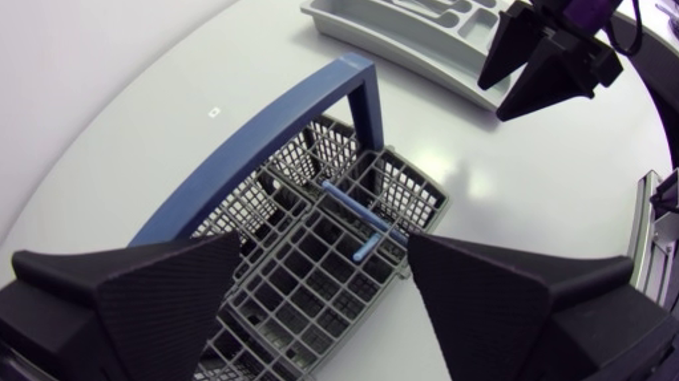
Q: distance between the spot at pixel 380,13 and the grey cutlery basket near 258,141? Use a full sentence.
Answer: A string stretched from the spot at pixel 380,13 to the grey cutlery basket near 258,141 would measure 43.2 cm.
